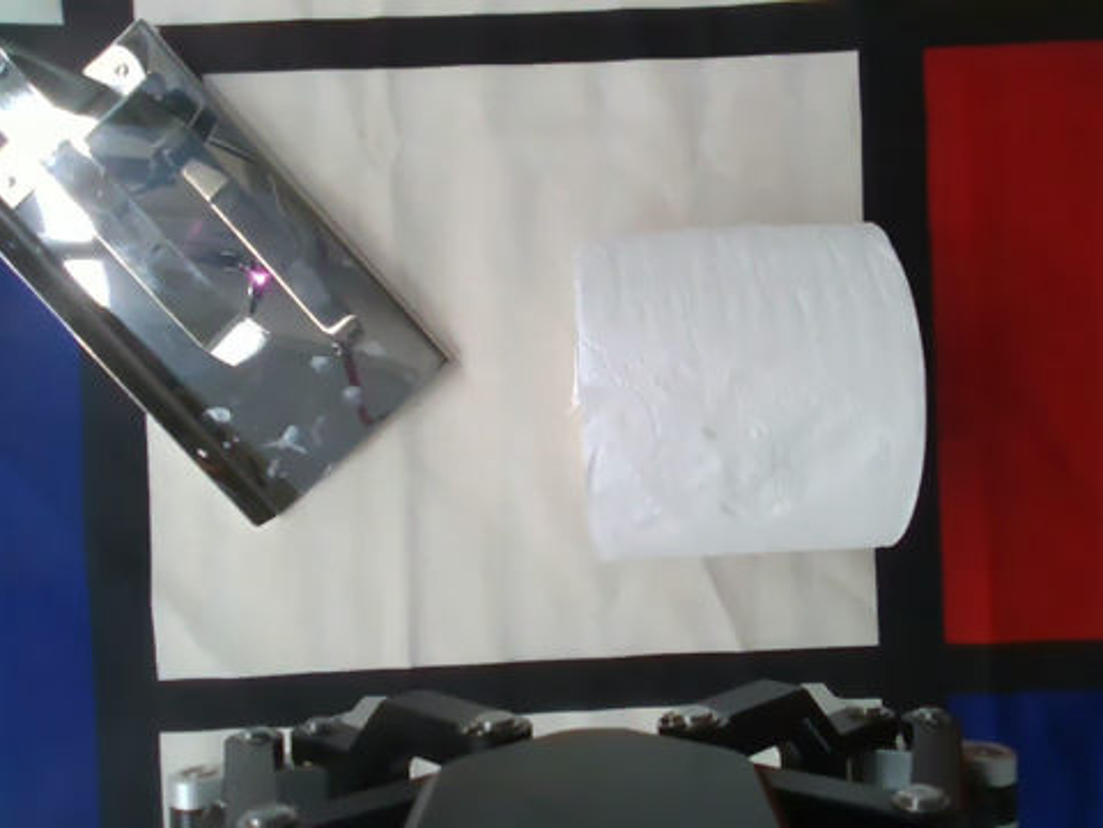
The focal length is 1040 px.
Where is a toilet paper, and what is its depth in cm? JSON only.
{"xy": [747, 346], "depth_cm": 32.4}
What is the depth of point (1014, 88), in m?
0.43
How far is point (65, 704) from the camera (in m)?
0.42
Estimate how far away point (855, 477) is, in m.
0.33
